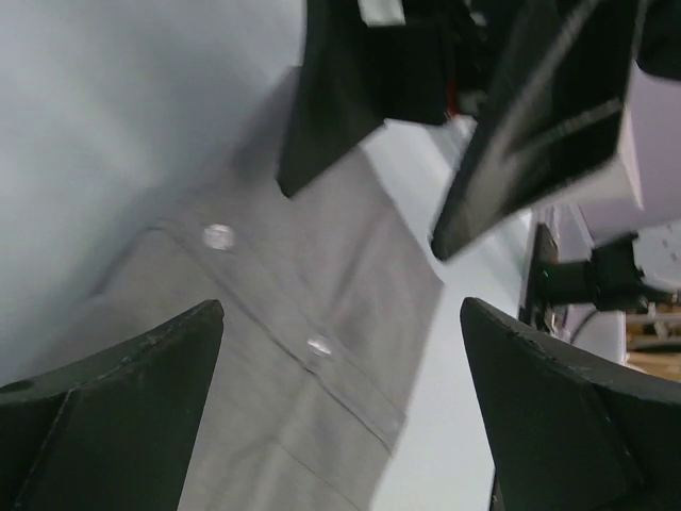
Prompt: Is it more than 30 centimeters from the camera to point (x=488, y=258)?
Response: Yes.

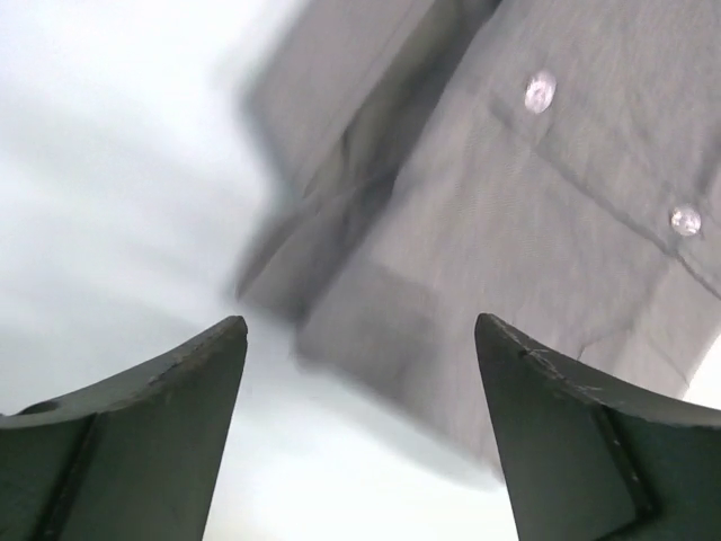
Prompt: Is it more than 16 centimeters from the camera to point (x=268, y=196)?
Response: Yes.

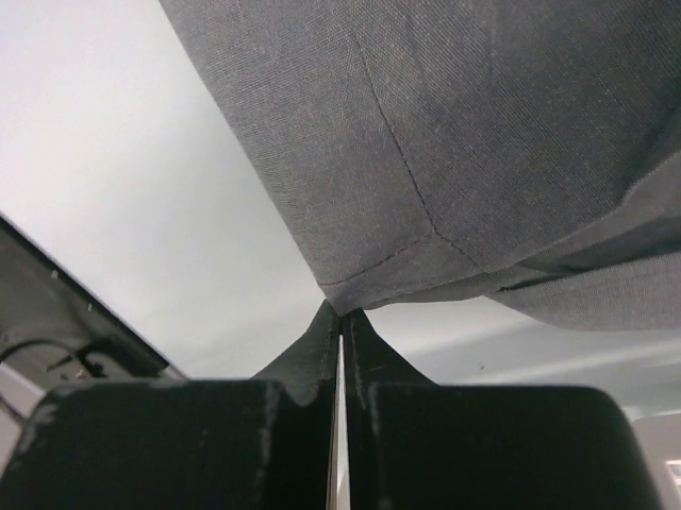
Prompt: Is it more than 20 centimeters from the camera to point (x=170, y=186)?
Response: No.

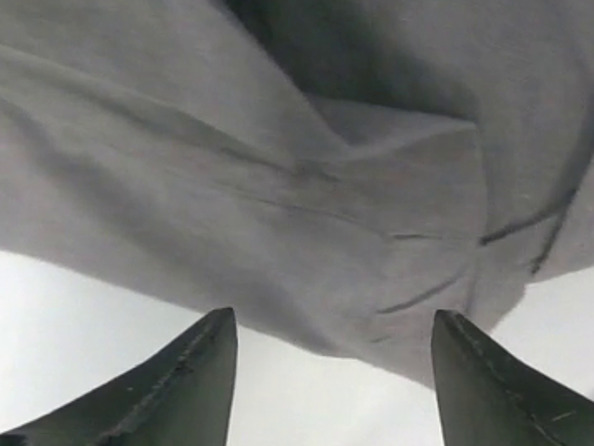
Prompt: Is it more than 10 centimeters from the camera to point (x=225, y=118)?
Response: Yes.

